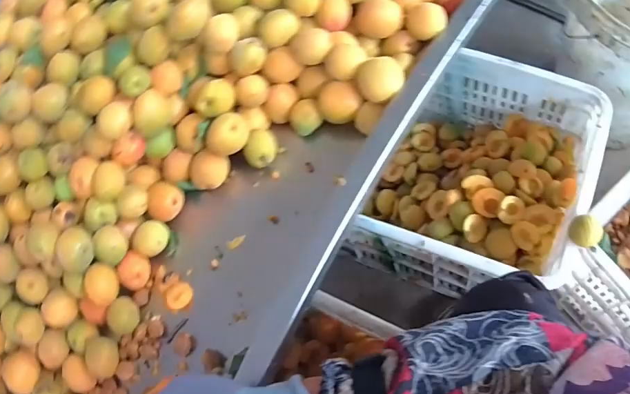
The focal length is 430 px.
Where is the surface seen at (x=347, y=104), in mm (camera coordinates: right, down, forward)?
(31, -98, 444)

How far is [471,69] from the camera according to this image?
665mm

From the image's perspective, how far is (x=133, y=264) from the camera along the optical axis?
17.92 inches

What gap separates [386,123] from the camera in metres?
0.401

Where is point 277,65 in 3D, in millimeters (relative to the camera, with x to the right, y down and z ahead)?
(-49, -149, 468)

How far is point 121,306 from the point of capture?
0.433 metres

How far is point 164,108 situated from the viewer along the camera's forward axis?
18.21 inches

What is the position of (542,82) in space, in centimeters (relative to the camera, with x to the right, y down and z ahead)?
(35.6, -20.2, 60.5)

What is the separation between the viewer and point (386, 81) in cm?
42.2

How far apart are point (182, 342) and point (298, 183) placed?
0.690 feet

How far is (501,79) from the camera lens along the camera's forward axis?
0.646 m

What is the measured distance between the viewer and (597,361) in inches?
7.70

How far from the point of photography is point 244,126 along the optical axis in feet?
1.539
